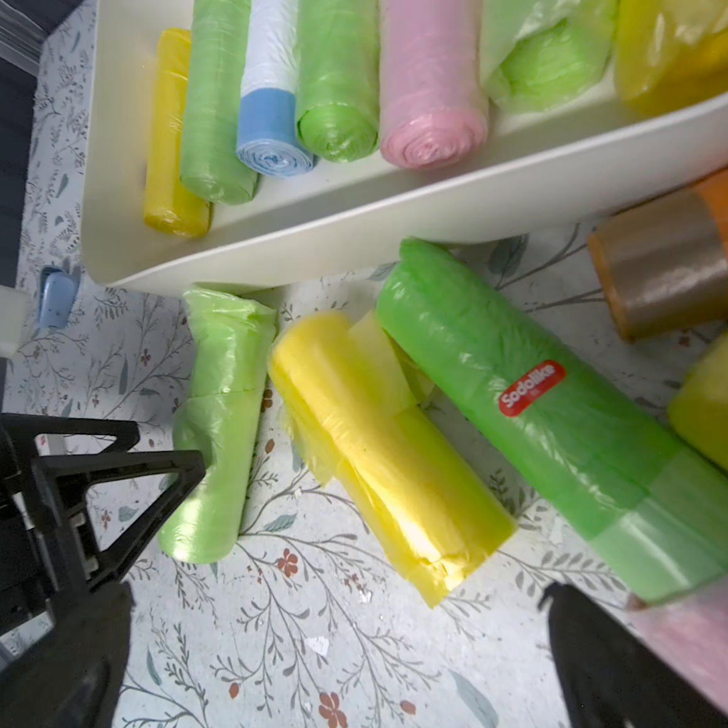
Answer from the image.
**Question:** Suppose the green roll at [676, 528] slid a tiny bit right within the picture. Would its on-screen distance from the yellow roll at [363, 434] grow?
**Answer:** Yes

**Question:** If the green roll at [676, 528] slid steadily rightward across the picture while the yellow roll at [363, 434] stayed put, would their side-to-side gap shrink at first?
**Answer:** No

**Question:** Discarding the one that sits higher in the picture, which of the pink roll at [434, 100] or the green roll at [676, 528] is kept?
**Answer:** The green roll

